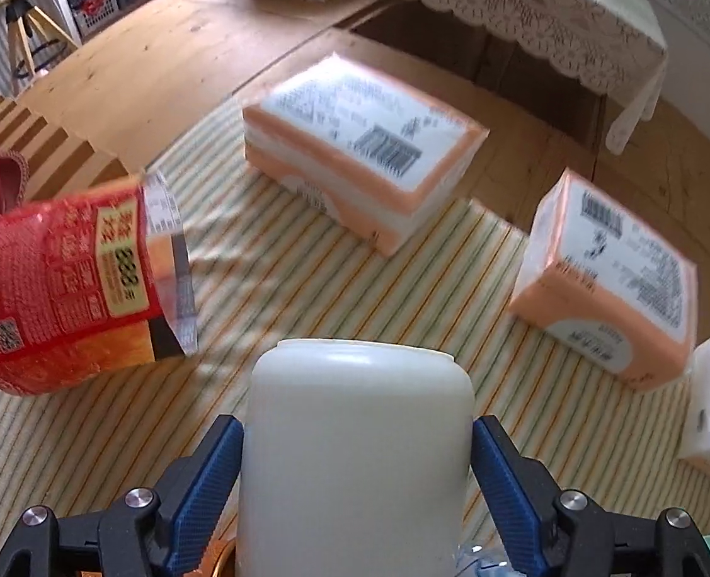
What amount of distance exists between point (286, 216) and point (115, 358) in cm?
12.0

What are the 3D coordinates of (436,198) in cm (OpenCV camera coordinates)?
(4.1, -4.6, 19.1)

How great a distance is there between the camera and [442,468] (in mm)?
89

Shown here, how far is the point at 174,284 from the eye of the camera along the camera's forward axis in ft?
0.486

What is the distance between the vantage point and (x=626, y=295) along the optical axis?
159 millimetres

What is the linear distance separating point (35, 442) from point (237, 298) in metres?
0.145

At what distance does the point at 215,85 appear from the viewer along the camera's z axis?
2.314ft

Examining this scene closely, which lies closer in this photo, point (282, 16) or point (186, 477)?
point (186, 477)

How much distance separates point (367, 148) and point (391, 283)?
0.069 metres

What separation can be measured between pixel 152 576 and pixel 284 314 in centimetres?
14.6

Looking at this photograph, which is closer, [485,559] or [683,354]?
[485,559]

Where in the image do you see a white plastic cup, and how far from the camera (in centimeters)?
(353, 498), 8.1 centimeters

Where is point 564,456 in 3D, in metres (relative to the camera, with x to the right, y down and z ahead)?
(0.111, 0.086, 0.169)

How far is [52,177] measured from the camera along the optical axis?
243 millimetres

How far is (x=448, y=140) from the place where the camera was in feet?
0.610

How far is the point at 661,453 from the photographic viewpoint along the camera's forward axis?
0.170 m

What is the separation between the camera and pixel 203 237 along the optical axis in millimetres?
200
